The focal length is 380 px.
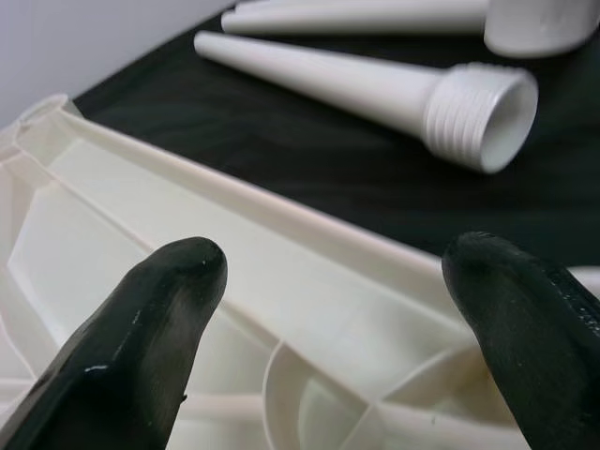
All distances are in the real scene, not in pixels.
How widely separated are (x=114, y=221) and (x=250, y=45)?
0.206 m

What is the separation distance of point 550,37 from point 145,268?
0.237 meters

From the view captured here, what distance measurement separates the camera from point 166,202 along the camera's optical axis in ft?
0.745

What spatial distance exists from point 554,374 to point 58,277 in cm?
24.0

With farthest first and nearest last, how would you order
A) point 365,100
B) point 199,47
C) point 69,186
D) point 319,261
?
point 199,47 > point 69,186 > point 365,100 > point 319,261

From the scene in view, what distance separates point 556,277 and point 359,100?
178 mm

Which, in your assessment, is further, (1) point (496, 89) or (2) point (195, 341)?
(1) point (496, 89)

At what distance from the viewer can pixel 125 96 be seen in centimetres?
42.9

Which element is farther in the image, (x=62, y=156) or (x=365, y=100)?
(x=62, y=156)

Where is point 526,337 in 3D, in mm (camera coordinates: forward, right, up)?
(70, 42, -21)

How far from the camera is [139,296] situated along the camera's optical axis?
2.61 inches

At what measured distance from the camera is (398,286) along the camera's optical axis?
138 millimetres

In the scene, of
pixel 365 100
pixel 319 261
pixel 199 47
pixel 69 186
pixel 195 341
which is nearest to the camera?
pixel 195 341

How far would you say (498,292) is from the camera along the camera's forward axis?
0.258ft

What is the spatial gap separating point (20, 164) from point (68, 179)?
0.073m

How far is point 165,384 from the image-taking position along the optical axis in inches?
2.69

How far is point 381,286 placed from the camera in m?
0.142

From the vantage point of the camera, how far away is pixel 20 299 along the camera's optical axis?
21.5cm

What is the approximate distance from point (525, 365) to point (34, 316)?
0.746 ft

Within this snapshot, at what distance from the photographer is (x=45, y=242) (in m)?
0.248

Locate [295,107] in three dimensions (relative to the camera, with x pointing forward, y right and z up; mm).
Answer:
(276, -6, 85)

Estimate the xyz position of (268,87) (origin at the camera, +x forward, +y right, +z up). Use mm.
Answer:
(315, -29, 113)
